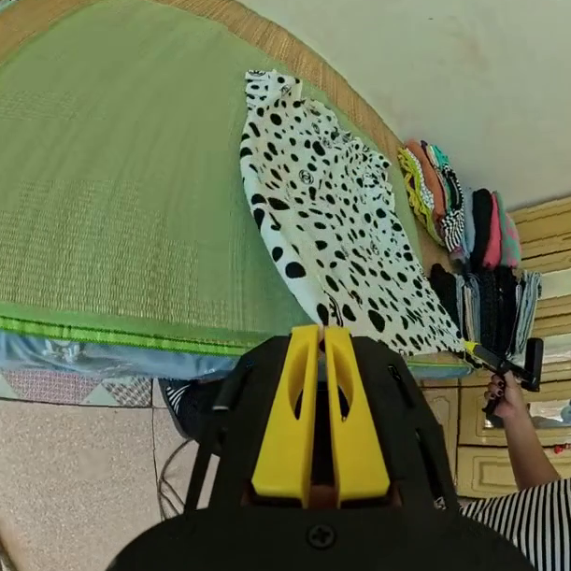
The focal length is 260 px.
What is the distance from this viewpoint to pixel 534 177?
1021mm

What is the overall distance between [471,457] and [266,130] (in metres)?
1.863

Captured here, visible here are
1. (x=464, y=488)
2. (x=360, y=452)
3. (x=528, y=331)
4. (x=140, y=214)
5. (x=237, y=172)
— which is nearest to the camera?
(x=360, y=452)

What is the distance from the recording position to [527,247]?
117.0 cm

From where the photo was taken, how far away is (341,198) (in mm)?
576

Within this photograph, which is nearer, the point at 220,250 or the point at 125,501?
the point at 220,250

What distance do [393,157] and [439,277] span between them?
0.510 metres

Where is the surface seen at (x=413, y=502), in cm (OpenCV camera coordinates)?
(3.0, 5.1, 4.4)

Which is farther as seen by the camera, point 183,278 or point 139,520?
point 139,520

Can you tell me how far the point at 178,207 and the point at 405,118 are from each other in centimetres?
108.6

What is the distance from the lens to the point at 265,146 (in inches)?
18.05

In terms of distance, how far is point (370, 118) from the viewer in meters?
0.897

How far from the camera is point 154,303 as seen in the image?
0.274 metres

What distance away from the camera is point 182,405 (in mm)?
654

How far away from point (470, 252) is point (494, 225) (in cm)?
19.1

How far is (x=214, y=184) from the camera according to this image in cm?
37.9

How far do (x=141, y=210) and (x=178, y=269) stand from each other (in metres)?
0.088

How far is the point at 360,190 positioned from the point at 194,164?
0.440 m

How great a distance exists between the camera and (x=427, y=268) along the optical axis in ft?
2.928

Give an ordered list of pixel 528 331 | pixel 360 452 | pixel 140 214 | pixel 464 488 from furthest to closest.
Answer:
pixel 464 488
pixel 528 331
pixel 140 214
pixel 360 452

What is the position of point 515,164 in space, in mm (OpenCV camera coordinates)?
(1166, -728, 995)

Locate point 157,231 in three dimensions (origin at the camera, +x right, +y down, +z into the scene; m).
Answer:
(-0.154, -0.069, 0.302)

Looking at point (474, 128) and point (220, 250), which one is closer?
point (220, 250)
